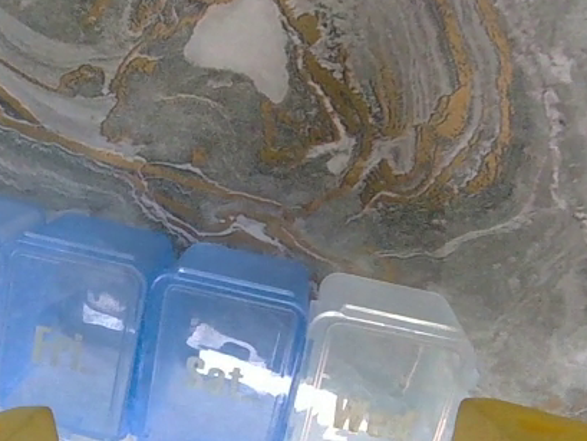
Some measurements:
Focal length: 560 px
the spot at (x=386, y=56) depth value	106mm
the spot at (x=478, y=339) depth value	120mm
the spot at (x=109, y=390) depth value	99mm
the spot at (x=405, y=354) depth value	97mm
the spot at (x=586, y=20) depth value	102mm
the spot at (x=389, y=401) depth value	99mm
